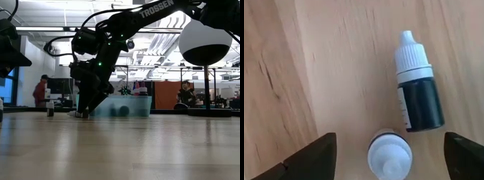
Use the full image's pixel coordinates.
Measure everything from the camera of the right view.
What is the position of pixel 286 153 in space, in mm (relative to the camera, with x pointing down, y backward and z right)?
(34, -124, -42)

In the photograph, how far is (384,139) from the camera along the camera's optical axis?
0.091m

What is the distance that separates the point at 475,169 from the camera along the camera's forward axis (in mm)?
77

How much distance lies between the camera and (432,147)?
0.119 metres

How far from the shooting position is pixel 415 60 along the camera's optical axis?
0.354 feet

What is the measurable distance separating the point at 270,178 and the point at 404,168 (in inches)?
1.86

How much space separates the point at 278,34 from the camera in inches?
5.10

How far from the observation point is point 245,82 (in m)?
0.129

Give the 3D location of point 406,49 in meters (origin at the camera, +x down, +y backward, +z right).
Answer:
(-0.019, -0.110, 0.020)

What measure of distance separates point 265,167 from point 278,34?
0.073 m

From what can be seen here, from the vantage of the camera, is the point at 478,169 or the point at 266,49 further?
the point at 266,49

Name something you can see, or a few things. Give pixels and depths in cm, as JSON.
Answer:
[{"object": "dark bottle", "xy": [420, 95], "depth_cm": 10.3}]

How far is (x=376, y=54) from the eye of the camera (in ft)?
0.410

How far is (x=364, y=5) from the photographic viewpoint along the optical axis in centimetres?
12.7

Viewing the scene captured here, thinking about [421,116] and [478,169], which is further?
[421,116]

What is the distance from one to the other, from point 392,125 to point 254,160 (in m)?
0.078

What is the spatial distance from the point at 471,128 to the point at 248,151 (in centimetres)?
12.0

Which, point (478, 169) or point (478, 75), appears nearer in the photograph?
point (478, 169)
